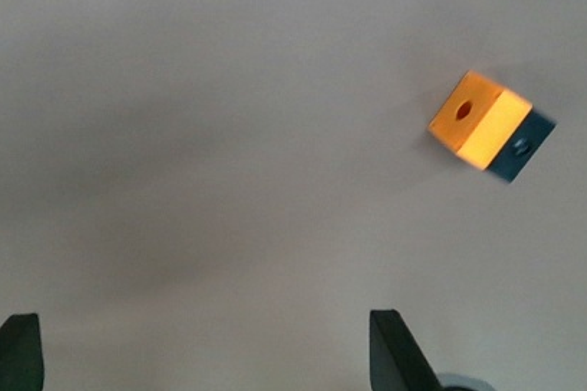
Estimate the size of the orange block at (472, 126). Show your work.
True size ≈ 7.2 cm
Edge pixels: (454, 151), (502, 87)
Apparent size = √((502 − 454)² + (151 − 87)²) = 80 px
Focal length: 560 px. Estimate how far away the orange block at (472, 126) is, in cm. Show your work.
Depth = focal length × true size / apparent size = 560 × 7.2 / 80 = 50.4 cm
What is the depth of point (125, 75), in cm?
54.6
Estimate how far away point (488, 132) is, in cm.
50.6
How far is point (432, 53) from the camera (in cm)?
55.6
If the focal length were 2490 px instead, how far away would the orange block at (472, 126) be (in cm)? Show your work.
Depth = focal length × true size / apparent size = 2490 × 7.2 / 80 = 224.1 cm
